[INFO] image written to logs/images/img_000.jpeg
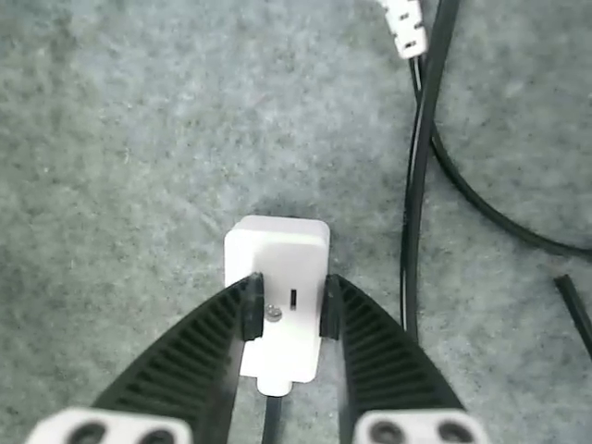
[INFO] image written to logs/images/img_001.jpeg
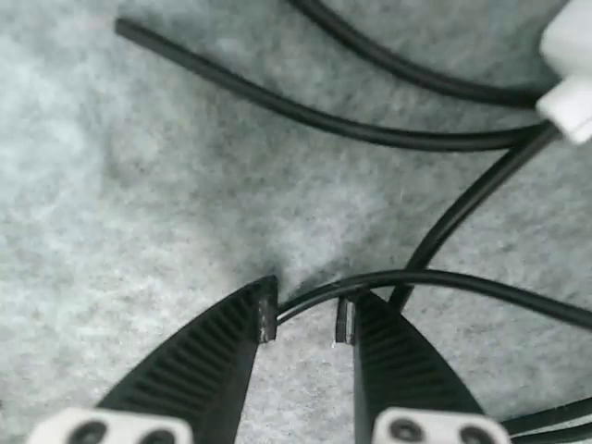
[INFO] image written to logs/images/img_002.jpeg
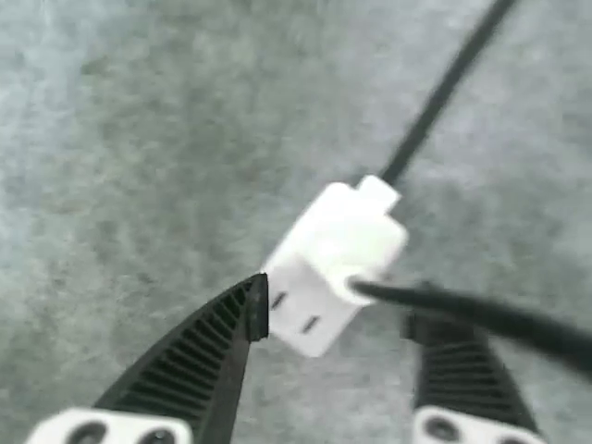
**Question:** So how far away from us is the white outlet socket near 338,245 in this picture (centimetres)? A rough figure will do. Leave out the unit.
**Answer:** 14

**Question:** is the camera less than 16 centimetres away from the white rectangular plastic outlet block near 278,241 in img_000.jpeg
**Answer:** Yes

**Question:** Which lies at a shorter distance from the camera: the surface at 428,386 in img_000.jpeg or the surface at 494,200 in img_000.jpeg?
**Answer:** surface at 428,386 in img_000.jpeg

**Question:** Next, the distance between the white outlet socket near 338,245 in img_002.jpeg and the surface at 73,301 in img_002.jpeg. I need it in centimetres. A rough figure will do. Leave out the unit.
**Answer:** 10

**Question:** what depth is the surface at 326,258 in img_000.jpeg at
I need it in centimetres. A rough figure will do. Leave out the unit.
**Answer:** 12

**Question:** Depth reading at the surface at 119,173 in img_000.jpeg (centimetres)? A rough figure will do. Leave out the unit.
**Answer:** 14

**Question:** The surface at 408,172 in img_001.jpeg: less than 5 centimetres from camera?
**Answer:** No

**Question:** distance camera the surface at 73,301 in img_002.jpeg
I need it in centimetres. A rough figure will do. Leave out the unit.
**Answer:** 16

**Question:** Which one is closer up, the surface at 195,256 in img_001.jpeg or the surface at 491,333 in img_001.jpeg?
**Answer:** surface at 195,256 in img_001.jpeg

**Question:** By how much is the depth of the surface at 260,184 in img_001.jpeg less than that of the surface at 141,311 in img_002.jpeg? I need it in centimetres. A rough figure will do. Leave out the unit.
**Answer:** 6

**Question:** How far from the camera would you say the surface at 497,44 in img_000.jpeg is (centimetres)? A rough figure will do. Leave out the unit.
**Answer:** 13

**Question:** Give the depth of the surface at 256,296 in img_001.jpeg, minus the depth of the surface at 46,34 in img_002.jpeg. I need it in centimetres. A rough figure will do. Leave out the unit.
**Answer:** -3

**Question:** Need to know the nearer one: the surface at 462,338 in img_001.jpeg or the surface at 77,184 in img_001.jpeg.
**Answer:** surface at 77,184 in img_001.jpeg

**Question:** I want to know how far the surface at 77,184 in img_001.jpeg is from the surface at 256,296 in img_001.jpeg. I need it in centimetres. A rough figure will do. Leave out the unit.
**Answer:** 5

